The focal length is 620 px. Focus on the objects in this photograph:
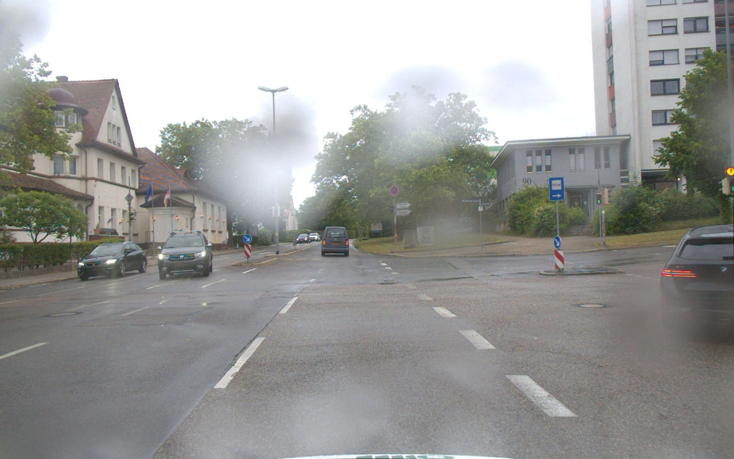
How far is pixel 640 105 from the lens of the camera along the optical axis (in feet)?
186

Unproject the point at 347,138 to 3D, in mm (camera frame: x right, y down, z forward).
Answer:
(-2496, -8019, 59645)

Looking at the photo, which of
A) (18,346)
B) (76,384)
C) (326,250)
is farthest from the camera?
(326,250)

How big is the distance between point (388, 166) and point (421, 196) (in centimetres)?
365

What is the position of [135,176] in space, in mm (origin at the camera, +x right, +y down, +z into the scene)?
(-21088, -4141, 54677)

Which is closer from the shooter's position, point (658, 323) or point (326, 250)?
point (658, 323)

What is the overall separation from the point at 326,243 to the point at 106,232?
779 inches

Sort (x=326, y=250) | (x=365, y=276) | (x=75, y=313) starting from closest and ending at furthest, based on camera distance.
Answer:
1. (x=75, y=313)
2. (x=365, y=276)
3. (x=326, y=250)

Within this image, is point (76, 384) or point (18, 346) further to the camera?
point (18, 346)

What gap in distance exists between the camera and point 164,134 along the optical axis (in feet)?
231

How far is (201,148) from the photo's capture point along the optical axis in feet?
219

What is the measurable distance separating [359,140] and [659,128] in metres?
27.6

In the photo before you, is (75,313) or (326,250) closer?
(75,313)

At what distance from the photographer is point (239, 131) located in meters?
71.7

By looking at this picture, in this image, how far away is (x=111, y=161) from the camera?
49.1 meters

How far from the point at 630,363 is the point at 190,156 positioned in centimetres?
6528

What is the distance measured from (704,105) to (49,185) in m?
43.6

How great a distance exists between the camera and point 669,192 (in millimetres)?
52259

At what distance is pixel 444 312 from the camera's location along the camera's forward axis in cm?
1199

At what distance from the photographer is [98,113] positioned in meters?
48.8

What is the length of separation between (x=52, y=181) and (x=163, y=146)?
27.3m

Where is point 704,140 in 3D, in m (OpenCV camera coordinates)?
(20.11, -4.96, 37.44)

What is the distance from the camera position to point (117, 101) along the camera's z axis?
5156 centimetres
